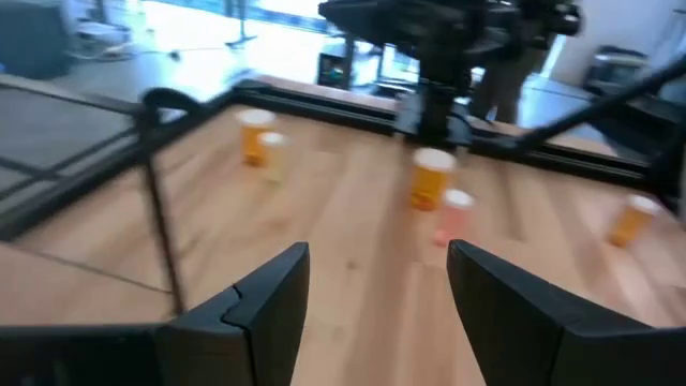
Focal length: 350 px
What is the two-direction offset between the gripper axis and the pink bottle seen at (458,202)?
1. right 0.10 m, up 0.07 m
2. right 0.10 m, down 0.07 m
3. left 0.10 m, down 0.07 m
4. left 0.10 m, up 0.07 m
2

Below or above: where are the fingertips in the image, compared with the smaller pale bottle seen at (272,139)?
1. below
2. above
1

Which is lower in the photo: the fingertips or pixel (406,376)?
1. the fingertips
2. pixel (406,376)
2

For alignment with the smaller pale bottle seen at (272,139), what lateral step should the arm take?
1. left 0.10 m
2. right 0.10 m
1

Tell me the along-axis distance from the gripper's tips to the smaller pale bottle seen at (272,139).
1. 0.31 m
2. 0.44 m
1

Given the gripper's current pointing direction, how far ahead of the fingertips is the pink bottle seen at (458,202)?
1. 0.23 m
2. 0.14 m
1

